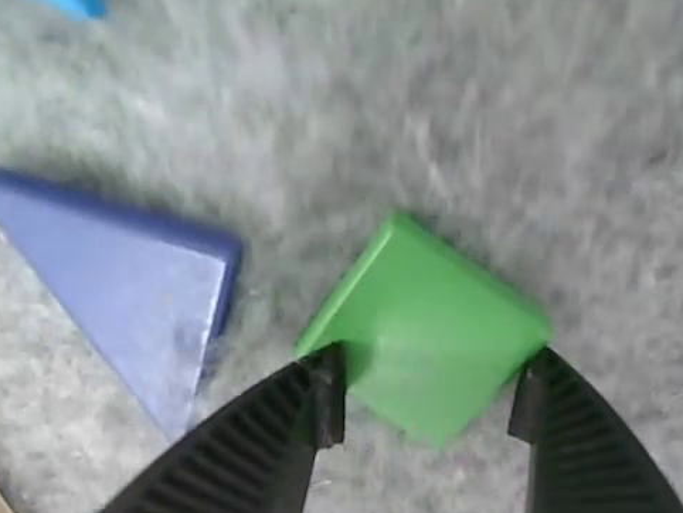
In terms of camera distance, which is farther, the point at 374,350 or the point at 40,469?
the point at 40,469

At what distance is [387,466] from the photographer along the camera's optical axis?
5.48 inches

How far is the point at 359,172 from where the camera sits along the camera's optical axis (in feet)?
0.366

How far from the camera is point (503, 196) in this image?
0.363 ft

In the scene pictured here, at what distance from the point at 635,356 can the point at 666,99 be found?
4.9 cm

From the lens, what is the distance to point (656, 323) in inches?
4.65

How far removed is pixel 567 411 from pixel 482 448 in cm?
3.7

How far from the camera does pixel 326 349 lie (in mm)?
116

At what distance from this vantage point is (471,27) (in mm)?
100

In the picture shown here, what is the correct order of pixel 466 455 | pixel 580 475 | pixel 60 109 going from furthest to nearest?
pixel 466 455, pixel 60 109, pixel 580 475

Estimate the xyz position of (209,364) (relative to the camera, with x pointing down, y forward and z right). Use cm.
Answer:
(2.1, 12.7, -2.6)

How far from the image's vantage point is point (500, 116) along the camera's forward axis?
0.105 metres

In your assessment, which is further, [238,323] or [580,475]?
[238,323]

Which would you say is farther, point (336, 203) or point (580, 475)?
point (336, 203)

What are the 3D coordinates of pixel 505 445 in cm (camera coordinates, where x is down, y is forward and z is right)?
(3.9, 13.4, 3.4)

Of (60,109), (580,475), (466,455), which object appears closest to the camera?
(580,475)

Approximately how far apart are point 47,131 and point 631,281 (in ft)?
0.350

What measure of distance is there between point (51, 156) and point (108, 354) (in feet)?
0.124

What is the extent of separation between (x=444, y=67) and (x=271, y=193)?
37 millimetres

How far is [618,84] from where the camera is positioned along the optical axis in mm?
101

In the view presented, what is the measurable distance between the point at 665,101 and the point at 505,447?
75 millimetres

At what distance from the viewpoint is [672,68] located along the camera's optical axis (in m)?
0.099

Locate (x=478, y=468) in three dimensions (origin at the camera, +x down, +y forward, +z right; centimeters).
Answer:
(4.5, 13.7, 2.9)
